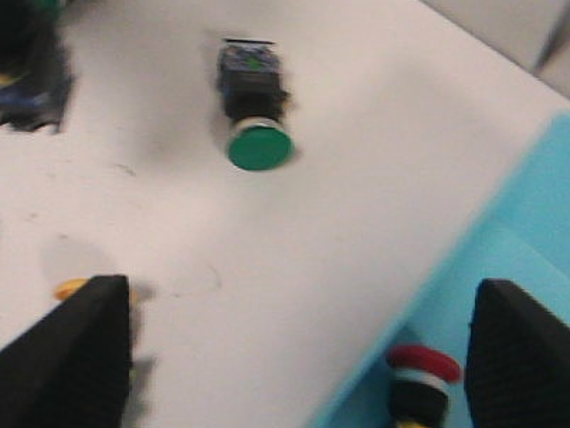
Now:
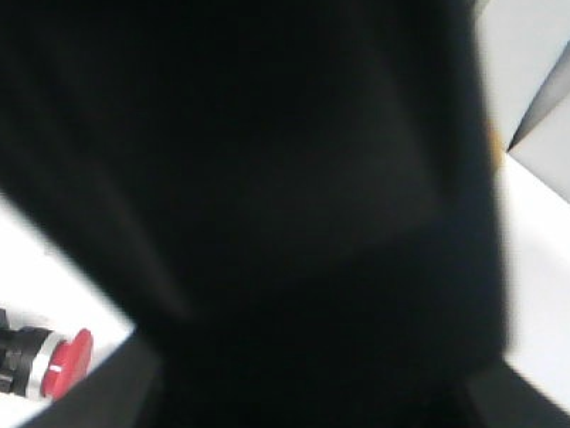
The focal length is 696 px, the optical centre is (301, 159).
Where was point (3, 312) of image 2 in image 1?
out of view
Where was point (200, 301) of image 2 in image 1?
out of view
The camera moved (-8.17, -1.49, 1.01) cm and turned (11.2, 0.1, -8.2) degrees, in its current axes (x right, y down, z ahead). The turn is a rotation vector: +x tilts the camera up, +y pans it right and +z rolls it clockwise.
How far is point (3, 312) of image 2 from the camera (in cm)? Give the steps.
Same point in image 1: out of view, so can't triangulate
Depth ≈ 30.9 cm
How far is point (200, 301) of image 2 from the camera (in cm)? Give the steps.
Same point in image 1: out of view, so can't triangulate
Depth ≈ 7.1 cm
